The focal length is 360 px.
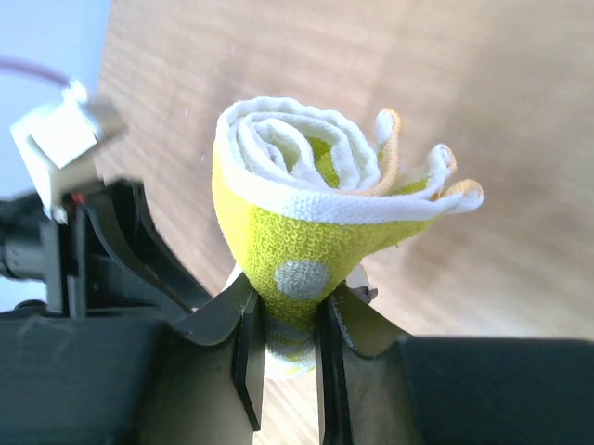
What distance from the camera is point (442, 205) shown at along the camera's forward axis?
0.096 metres

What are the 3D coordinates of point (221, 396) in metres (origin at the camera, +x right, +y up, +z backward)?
(-0.013, -0.030, -0.062)

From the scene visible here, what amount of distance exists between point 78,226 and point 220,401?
0.206m

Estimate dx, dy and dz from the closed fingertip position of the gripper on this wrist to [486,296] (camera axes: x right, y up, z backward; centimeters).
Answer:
(11.0, -2.4, -5.5)

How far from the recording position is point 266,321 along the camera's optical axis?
0.114 metres

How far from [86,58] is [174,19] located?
287 mm

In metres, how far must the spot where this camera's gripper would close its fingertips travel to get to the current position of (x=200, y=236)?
0.268

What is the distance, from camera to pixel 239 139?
0.097 m

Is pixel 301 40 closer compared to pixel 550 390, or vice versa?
pixel 550 390

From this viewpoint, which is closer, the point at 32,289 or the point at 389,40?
the point at 389,40

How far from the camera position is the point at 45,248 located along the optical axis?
8.97 inches

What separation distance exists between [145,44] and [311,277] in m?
0.492

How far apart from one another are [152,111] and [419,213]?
452mm

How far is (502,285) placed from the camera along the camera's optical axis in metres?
0.199

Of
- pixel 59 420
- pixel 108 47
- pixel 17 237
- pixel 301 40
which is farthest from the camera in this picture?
pixel 108 47

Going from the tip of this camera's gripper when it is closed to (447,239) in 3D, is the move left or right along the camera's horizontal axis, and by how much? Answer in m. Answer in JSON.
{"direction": "right", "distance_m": 0.093}

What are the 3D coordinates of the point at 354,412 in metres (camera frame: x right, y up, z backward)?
(0.010, -0.034, -0.065)

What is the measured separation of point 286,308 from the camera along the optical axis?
105 mm

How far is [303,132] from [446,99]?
147 mm

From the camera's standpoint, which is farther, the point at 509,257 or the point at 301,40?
the point at 301,40

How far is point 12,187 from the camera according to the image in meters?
0.642

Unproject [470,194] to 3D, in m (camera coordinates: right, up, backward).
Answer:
(0.050, 0.008, -0.105)

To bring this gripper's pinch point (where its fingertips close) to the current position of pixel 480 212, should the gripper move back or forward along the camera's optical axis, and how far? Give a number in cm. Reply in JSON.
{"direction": "forward", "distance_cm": 5.6}

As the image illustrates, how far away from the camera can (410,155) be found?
23.3 cm

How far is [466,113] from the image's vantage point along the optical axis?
209mm

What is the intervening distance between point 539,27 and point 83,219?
0.915 feet

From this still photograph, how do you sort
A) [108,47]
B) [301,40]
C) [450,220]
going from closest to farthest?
[450,220], [301,40], [108,47]
